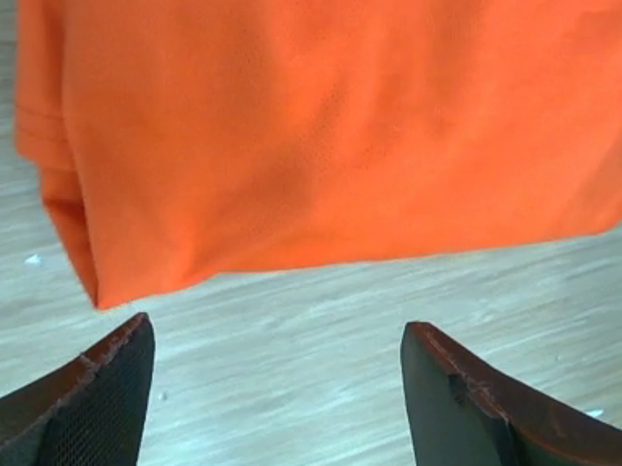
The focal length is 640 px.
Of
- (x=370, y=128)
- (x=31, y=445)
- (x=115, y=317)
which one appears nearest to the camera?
(x=31, y=445)

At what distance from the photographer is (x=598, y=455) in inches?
2.71

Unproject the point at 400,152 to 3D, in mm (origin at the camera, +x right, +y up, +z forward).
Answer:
(29, 26, 209)

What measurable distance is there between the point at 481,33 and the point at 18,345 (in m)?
0.187

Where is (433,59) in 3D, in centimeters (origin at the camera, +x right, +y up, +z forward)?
(3.8, 5.4, 20.0)

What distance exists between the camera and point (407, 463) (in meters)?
0.324

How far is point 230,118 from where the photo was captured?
18.9cm

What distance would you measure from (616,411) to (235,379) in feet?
0.809

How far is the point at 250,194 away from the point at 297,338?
8.5cm

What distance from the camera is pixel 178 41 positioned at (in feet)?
0.574

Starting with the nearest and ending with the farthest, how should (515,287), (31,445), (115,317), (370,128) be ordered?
(31,445), (370,128), (115,317), (515,287)

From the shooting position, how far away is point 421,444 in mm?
126

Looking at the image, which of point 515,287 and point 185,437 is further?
point 515,287

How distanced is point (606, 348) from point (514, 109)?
0.632 feet

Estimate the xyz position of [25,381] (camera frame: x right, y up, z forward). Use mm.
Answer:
(-104, -54, 225)

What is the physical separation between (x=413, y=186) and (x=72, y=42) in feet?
0.381

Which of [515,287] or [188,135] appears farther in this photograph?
[515,287]

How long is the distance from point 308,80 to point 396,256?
0.083 metres

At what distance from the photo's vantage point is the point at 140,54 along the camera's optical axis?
0.571 ft

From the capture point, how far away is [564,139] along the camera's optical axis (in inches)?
9.06

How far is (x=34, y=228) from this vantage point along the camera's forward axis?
20.5 centimetres

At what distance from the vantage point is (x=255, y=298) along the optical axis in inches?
9.80

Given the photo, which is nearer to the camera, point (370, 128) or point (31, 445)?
point (31, 445)
